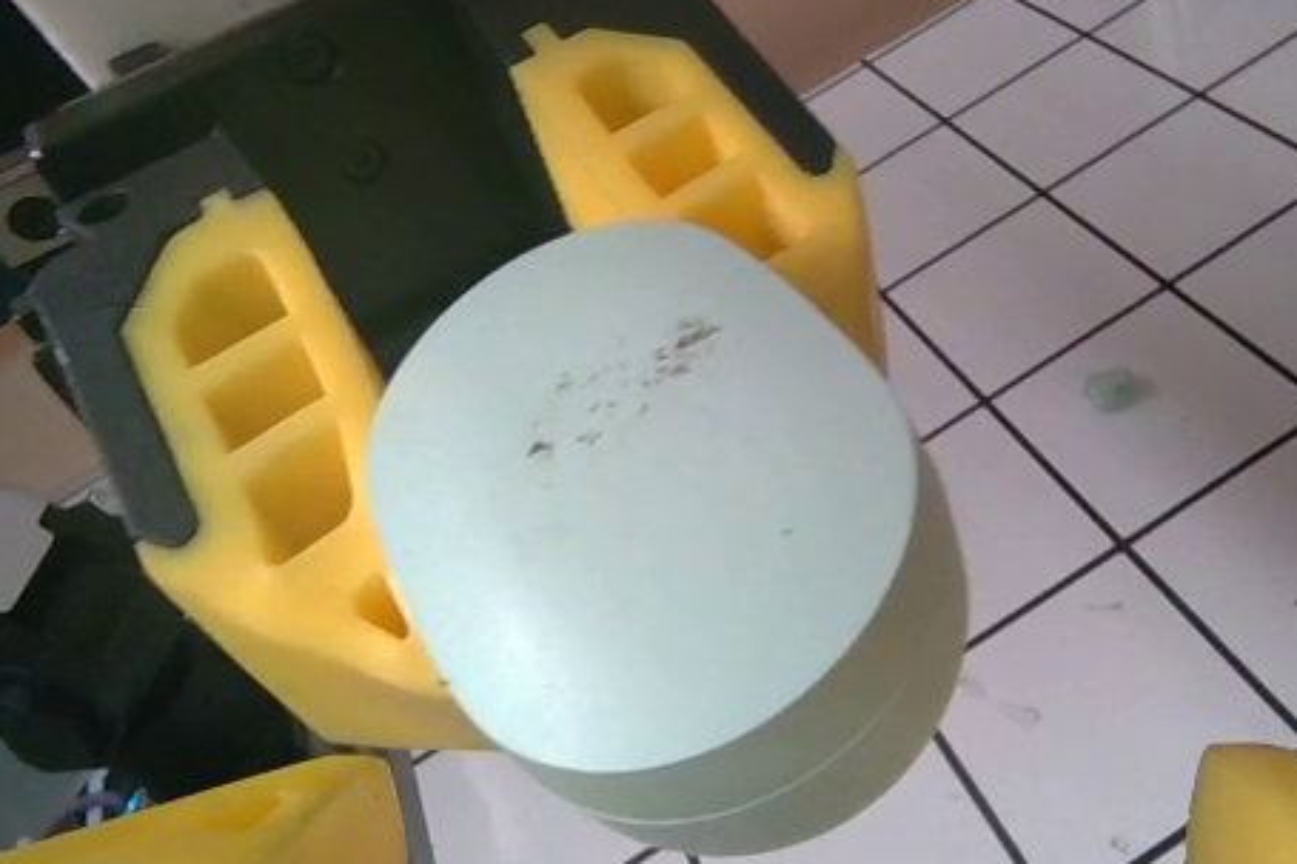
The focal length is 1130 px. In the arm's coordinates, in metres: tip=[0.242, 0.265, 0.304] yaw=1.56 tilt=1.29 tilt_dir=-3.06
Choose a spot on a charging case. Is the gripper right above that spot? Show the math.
Charging case: pixel (659, 506)
Where the gripper would land: (793, 812)
Offset right in the image ≈ 0.001 m
Offset up in the image ≈ 0.009 m
Image right, in the arm's axes = (cos(yaw), sin(yaw)) = (cos(1.56), sin(1.56)) = (0.011, 1.000)
Image up, in the arm's axes = (-sin(yaw), cos(yaw)) = (-1.000, 0.011)
Move = offset right * image right + offset up * image up = 0.001 * (0.011, 1.000) + 0.009 * (-1.000, 0.011) = (-0.009, 0.001) m
New position = tip + move = (0.242, 0.265) + (-0.009, 0.001) = (0.233, 0.266) m
Length of the move = sqrt((-0.009)^2 + 0.001^2) = 0.009 m
Lined up (within 0.02 m)? 0.009 < 0.02, so yes
